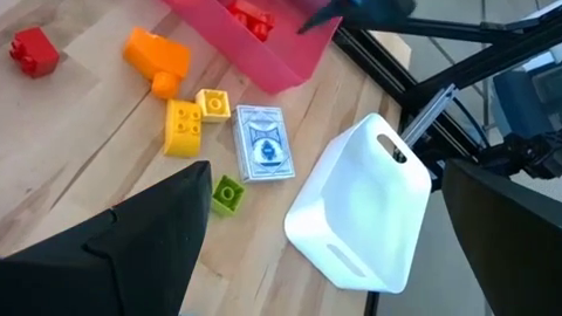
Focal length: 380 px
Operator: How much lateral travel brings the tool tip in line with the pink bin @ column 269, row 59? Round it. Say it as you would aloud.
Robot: Left by two inches
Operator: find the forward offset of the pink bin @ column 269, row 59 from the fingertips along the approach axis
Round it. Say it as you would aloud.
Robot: Fourteen inches
